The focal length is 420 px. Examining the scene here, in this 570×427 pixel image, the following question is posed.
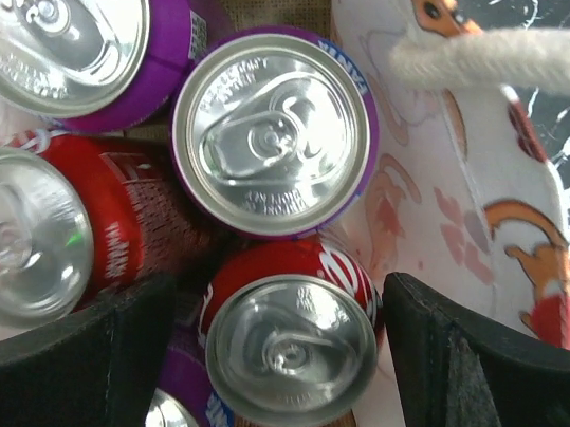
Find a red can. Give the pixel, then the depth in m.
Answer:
(291,346), 0.127 m

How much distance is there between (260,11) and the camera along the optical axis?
21.2 centimetres

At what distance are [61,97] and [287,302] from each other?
0.085 meters

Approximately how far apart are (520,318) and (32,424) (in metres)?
0.112

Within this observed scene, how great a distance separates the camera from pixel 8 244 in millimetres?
121

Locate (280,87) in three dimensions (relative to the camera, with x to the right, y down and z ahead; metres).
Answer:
(-0.001, -0.034, 0.115)

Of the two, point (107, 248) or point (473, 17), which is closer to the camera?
point (107, 248)

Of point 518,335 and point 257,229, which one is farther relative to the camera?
point 257,229

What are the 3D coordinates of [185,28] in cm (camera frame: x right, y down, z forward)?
(-2.8, -5.2, 12.0)

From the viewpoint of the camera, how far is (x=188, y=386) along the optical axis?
5.45 inches

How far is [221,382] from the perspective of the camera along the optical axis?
0.131m

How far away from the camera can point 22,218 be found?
0.119 metres

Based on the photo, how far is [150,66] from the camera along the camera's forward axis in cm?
11.6

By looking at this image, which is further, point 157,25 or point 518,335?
point 157,25

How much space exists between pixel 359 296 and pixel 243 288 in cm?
3.6

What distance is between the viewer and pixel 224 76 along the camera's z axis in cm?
11.5

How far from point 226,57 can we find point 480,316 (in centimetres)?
9.3

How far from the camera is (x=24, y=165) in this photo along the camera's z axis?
0.117 m
